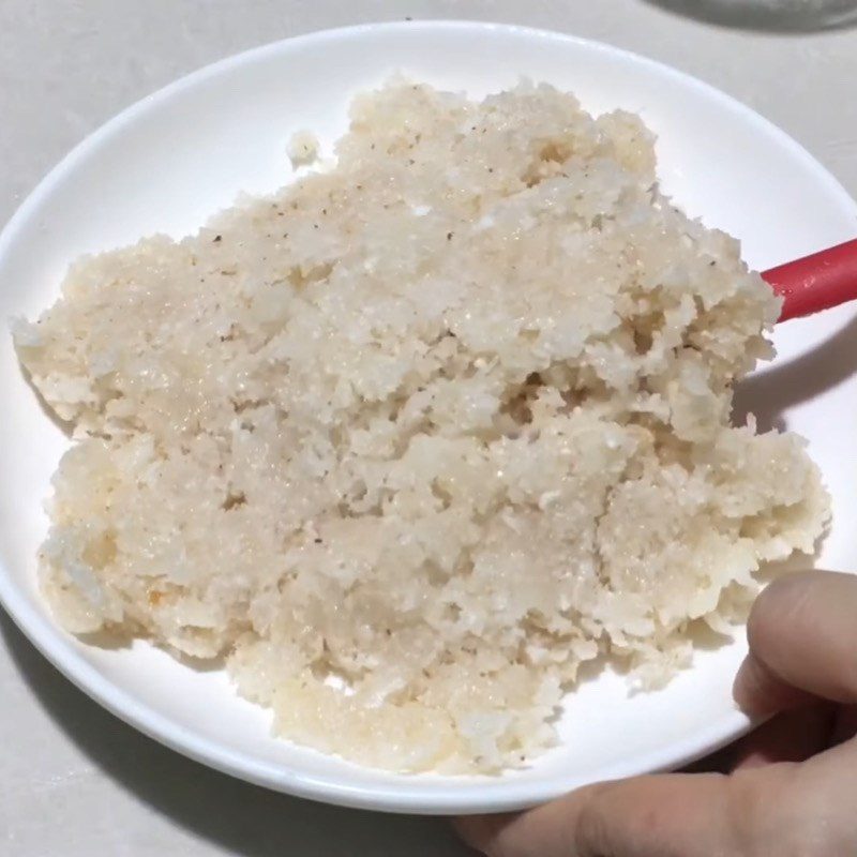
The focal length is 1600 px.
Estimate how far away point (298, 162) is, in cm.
33.5
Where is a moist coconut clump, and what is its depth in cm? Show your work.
Location: (420, 431)
Edge pixels: (54, 495), (767, 354)
Size in pixels = √((767 - 54)² + (495 - 354)²) = 727 px
True size ≈ 12.8 cm
Distance = focal length · true size / size in pixels = 1600 · 12.8 / 727 = 28.2 cm
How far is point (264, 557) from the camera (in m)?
0.278
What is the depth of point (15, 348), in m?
0.298
